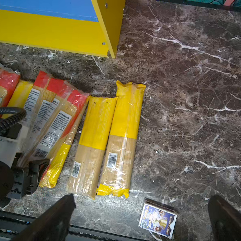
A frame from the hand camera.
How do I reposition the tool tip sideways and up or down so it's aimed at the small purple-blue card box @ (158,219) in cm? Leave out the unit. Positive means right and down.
[4.7, 29.2]
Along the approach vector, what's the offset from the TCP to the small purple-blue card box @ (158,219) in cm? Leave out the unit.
15.7
